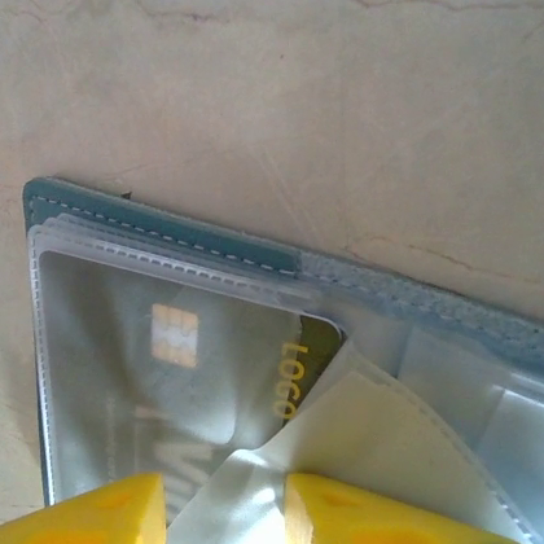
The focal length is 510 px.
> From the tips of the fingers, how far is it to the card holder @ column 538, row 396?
0.054m.
